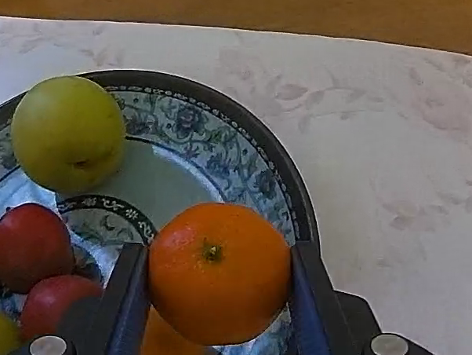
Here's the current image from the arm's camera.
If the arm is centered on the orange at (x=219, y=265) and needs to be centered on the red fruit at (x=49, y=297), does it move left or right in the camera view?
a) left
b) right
a
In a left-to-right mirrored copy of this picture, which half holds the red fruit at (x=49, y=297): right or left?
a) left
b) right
b
